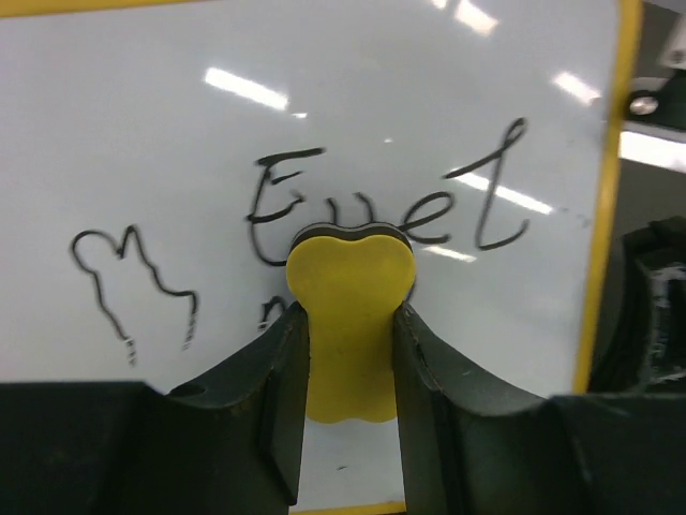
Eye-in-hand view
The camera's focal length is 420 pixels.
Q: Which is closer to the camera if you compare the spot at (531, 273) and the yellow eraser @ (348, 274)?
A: The yellow eraser @ (348, 274) is nearer.
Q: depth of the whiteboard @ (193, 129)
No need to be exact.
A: Maybe 0.13 meters.
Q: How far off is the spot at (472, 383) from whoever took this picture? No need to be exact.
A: Depth: 0.08 meters.
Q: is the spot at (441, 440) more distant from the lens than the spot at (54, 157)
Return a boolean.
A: false
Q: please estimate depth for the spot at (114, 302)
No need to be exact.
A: Somewhere near 0.15 meters.
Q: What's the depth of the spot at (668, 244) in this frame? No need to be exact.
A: About 0.14 meters from the camera.
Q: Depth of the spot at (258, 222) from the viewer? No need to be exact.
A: 0.14 meters.
